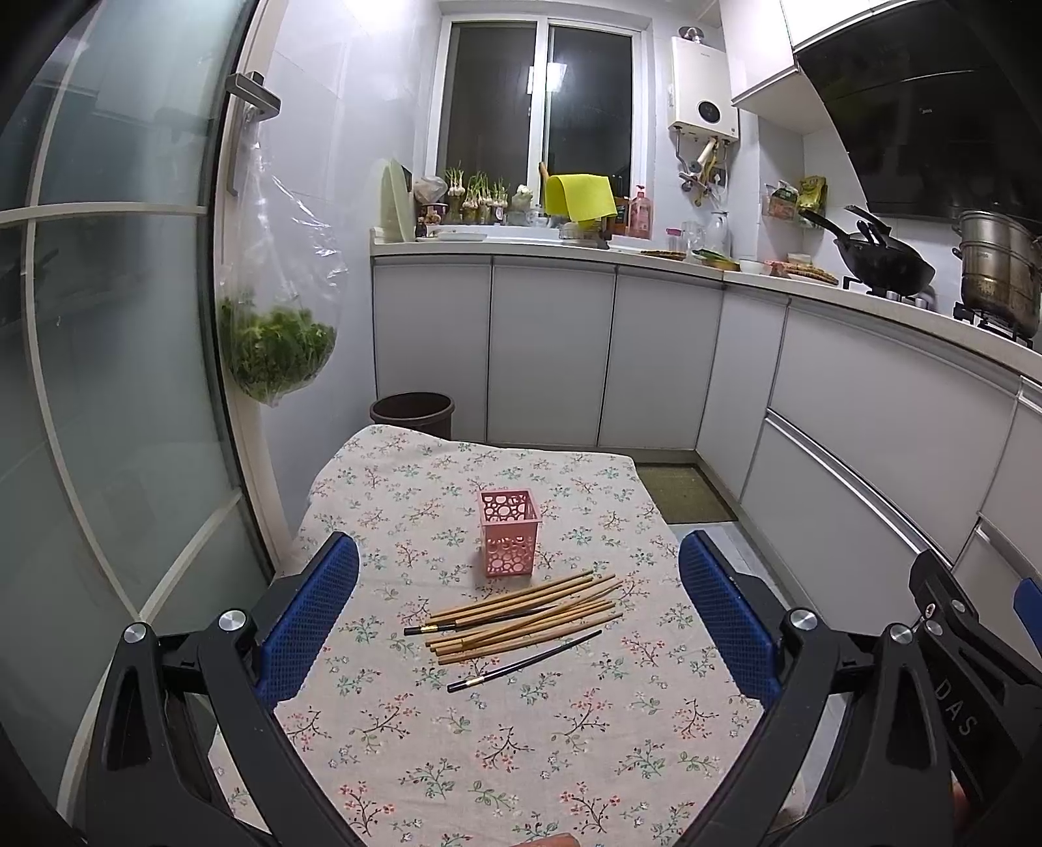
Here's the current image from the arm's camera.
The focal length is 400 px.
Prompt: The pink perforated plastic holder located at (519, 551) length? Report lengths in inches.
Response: About 4.9 inches, I think.

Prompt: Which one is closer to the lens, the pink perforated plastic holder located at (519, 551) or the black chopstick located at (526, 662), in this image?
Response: The closer one is the black chopstick.

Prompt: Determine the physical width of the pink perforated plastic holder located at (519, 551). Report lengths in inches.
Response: I'd put it at 2.8 inches.

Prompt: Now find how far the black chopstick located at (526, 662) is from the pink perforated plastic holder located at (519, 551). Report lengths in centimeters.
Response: 16.0 centimeters or so.

